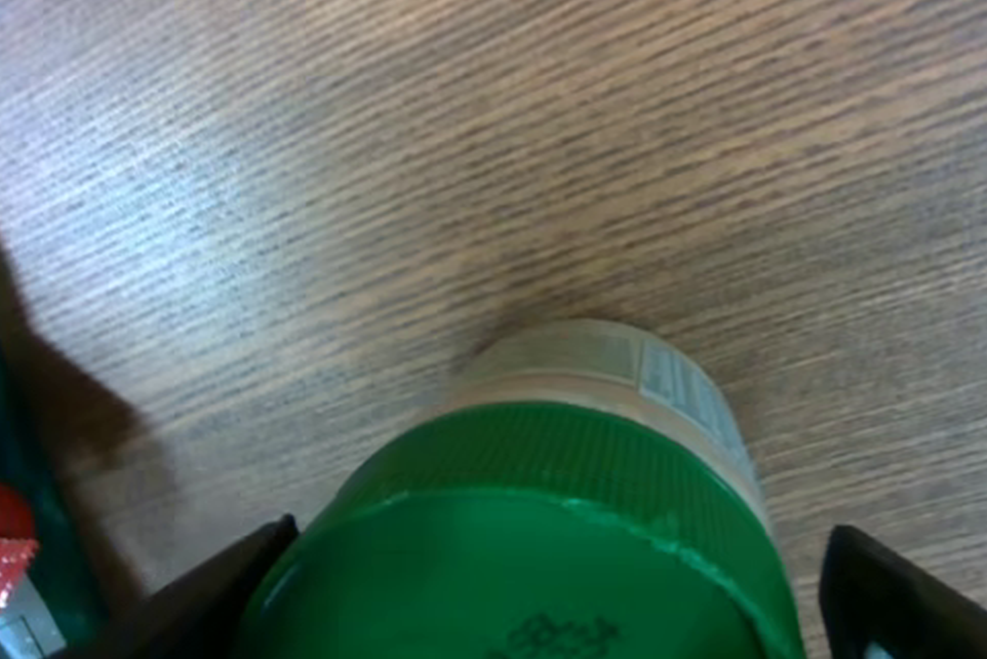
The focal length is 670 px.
Which way would a fan aimed from the green packet @ (50, 618) at the green-lidded cup @ (538, 549) push the air, right or left as seen by the camera? Answer: Right
If this image were rotated 180 degrees, on which side of the green-lidded cup @ (538, 549) would the green packet @ (50, 618) be, left or right? Answer: Right
